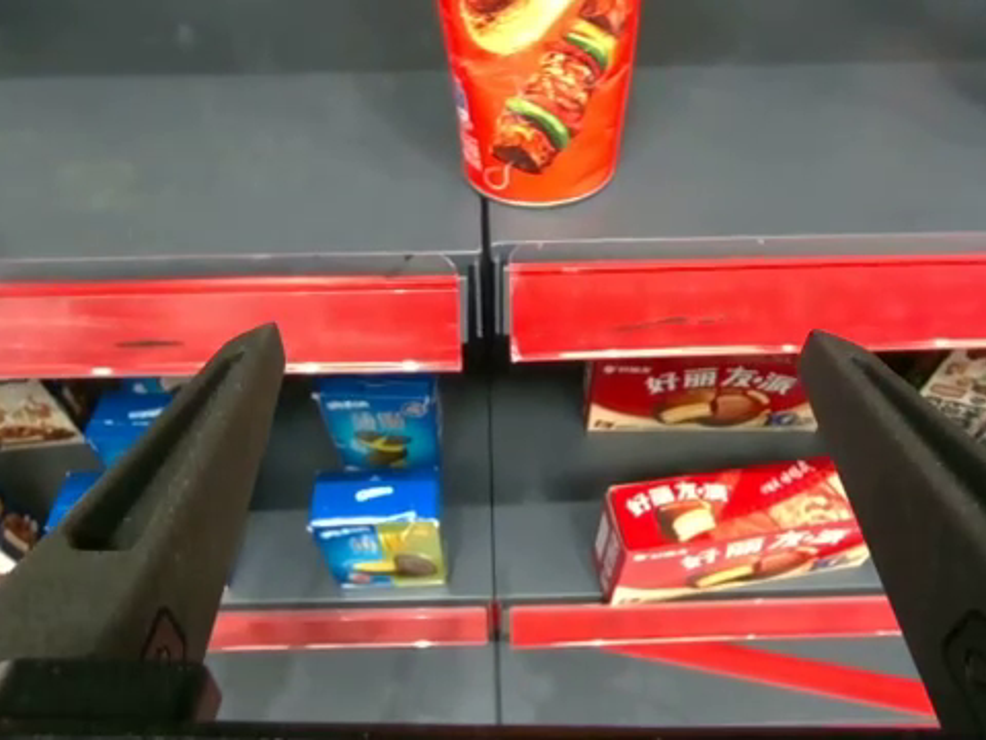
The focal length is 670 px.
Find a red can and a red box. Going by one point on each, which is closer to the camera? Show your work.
Red can: pixel (539, 52), depth ≈ 25.0 cm
Red box: pixel (717, 531), depth ≈ 52.7 cm
Compare the depths: 25.0 < 52.7
Closer to the camera: red can
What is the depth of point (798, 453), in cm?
68.8
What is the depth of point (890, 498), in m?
0.10
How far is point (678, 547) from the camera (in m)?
0.52
